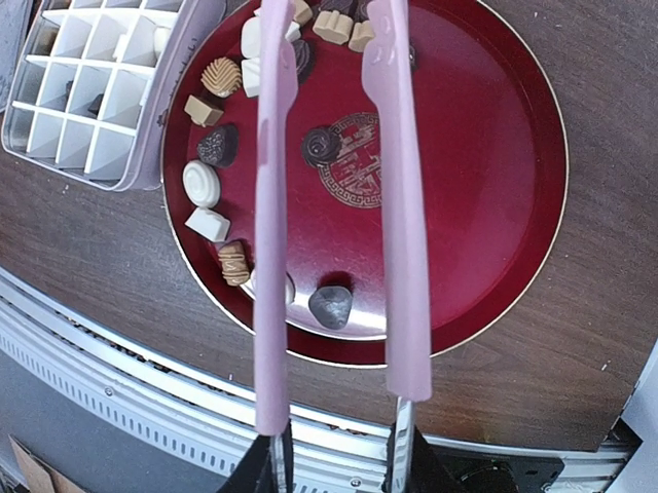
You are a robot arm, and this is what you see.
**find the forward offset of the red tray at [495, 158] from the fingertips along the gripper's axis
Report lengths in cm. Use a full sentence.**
Along the gripper's pointing direction, the red tray at [495, 158] lies ahead of the fingertips by 18cm.

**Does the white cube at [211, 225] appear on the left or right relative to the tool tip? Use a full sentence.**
The white cube at [211, 225] lies to the gripper's left.

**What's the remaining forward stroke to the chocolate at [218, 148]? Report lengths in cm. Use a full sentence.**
Only counting the approach direction, the chocolate at [218, 148] is forward of the fingertip plane by 18cm.

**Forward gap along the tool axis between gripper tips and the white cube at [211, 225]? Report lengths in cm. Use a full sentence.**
Measured along the approach axis, the fingertips are short of the white cube at [211, 225] by 16cm.

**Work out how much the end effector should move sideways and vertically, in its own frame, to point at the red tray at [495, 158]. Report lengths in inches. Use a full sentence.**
The alignment correction needed for the red tray at [495, 158] in the gripper frame is 5in right and 2in up.

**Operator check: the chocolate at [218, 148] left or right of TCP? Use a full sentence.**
For alignment with the chocolate at [218, 148], the direction of travel is left.

